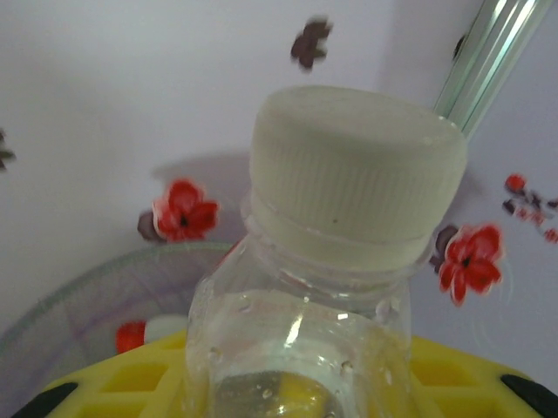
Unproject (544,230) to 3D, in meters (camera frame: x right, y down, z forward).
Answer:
(0.233, 0.018, 0.297)

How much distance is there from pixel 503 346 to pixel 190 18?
0.42 m

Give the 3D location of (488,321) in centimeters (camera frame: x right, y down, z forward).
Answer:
(22.5, 12.2, 36.5)

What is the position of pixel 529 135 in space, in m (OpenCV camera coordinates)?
(0.219, -0.066, 0.297)

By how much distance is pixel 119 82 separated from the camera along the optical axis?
25.8 cm

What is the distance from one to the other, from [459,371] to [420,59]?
31.4 centimetres

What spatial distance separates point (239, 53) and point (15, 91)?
0.17 m

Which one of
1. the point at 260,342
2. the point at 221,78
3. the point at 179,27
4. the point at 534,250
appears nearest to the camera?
the point at 260,342

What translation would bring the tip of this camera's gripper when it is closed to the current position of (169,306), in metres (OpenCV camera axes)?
(-0.106, 0.054, 0.223)

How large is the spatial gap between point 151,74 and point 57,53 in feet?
0.20

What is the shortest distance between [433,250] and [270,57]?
0.31 m

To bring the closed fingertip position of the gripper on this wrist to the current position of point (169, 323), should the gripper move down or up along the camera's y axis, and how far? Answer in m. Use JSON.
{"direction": "down", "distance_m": 0.056}

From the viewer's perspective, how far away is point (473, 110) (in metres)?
0.33

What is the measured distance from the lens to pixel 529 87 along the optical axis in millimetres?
291

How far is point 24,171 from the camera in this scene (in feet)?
0.93

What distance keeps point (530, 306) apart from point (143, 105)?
39.3cm

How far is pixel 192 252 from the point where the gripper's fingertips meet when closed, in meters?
0.20

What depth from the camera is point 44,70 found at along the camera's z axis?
238 millimetres

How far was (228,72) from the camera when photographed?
276 mm

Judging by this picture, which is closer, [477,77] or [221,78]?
[221,78]

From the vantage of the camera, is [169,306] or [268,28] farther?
[169,306]

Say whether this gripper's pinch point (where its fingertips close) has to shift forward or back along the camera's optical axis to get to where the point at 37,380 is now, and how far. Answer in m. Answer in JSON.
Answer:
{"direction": "forward", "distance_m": 0.138}

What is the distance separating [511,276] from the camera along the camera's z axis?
0.33 meters

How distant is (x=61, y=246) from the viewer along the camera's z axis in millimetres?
348

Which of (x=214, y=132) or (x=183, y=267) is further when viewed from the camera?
(x=214, y=132)

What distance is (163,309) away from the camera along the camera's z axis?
31.5cm

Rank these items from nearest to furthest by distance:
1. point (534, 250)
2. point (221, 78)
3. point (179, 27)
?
point (179, 27)
point (221, 78)
point (534, 250)
